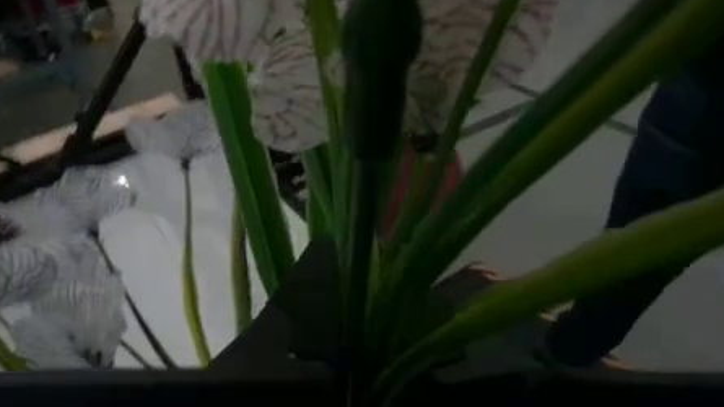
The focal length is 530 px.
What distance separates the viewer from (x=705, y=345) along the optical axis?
52.58 inches

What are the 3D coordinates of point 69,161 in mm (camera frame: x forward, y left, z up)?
(745, 440, 62)

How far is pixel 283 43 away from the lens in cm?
9.9

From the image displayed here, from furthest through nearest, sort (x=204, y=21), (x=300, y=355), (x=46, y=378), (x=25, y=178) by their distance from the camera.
(x=25, y=178) → (x=204, y=21) → (x=300, y=355) → (x=46, y=378)

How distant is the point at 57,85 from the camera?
2.984 meters

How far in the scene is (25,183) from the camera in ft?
2.360

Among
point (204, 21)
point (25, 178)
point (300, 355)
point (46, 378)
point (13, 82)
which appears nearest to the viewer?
point (46, 378)

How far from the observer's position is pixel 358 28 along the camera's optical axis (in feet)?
0.258

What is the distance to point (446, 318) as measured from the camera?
7.3 cm

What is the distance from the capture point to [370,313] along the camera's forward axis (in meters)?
0.084

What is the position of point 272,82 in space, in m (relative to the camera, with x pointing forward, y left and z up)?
(0.102, 0.018, 0.024)

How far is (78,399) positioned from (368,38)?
62mm

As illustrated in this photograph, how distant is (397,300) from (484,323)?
1.4cm

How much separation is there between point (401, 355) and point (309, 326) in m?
0.013

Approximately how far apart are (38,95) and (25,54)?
240 mm

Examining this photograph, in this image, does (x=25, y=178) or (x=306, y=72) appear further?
(x=25, y=178)

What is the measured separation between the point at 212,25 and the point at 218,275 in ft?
1.644

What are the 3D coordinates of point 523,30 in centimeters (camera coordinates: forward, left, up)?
(9.9, -2.9, 3.2)

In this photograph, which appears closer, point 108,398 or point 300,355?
point 108,398

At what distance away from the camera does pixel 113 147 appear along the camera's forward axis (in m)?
0.784

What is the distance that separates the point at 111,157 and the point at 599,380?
0.839 metres

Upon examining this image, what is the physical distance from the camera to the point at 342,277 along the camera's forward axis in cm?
8.6
